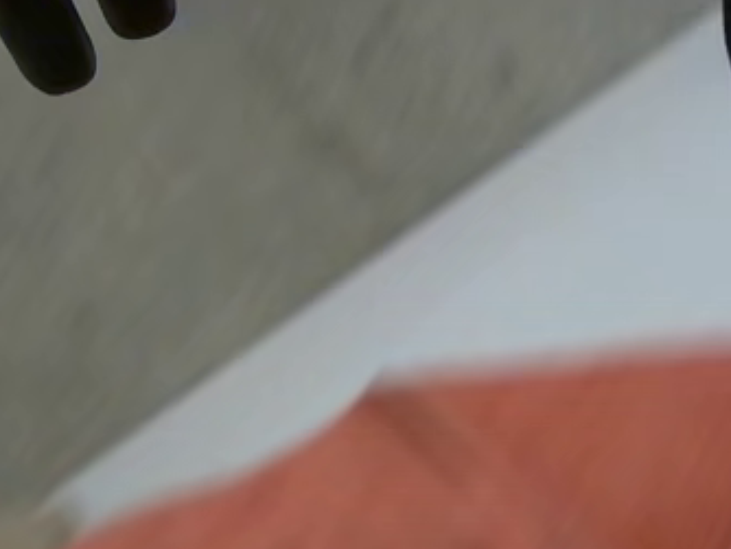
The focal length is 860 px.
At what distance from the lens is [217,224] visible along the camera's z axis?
69.5 centimetres

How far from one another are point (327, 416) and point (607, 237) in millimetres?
197

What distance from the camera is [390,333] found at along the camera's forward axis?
563mm

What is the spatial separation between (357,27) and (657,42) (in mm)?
318

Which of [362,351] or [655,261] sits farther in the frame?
[362,351]

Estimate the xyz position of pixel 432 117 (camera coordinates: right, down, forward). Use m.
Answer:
(0.059, -0.139, 0.755)

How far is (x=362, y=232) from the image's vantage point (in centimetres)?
74.3

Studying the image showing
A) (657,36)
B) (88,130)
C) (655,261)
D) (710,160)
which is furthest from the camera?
(657,36)

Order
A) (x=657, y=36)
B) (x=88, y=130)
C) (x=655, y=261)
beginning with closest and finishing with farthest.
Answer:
1. (x=655, y=261)
2. (x=88, y=130)
3. (x=657, y=36)

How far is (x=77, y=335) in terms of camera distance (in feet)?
2.182

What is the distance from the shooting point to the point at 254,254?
0.710 metres

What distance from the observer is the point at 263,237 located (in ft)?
2.334

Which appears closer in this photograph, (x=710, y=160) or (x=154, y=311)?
(x=710, y=160)

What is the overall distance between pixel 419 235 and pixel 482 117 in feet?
0.432

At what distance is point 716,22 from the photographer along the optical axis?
0.804 m

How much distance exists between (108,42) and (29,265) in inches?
7.00

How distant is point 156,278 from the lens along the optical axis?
68.2cm

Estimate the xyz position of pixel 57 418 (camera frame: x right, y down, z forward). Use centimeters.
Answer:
(-23.6, 11.1, 66.6)

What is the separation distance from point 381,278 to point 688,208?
0.864 feet

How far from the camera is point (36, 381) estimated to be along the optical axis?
2.156ft

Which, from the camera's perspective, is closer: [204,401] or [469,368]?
[469,368]

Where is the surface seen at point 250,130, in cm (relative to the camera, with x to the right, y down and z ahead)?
(-9.3, -11.7, 69.7)

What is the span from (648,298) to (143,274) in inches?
15.98
